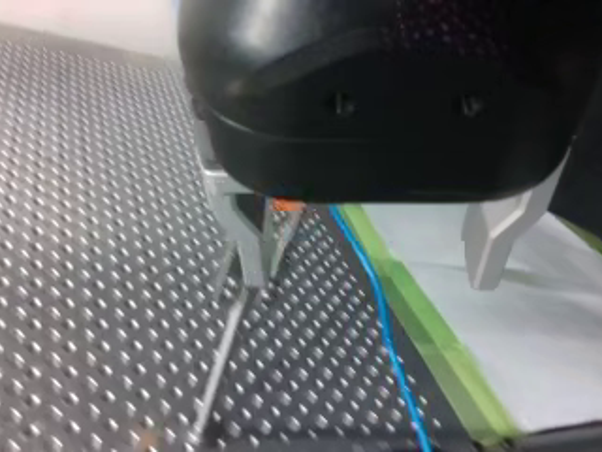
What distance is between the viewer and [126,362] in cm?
36.9

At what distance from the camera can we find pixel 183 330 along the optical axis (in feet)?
1.330

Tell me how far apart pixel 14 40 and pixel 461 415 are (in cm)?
67.8

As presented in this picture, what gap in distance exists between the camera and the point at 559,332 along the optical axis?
57.0cm

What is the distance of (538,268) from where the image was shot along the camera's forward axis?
678mm

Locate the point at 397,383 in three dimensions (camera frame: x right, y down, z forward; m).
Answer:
(0.073, 0.119, 0.427)

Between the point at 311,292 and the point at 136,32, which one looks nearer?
the point at 311,292

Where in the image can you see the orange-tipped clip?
(286, 202)

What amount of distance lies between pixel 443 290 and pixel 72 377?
13.78 inches

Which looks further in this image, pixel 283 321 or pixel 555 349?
pixel 555 349

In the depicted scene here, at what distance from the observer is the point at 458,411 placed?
0.421 meters

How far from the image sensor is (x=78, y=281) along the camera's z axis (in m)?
0.416

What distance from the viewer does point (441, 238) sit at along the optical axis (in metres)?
0.665

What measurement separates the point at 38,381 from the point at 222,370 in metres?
0.113

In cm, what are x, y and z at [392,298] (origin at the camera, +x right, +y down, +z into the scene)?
(8.4, 6.7, 52.0)

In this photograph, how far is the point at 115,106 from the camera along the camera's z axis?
669 mm

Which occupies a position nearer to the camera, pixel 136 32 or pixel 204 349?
pixel 204 349

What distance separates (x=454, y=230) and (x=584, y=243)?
0.790ft
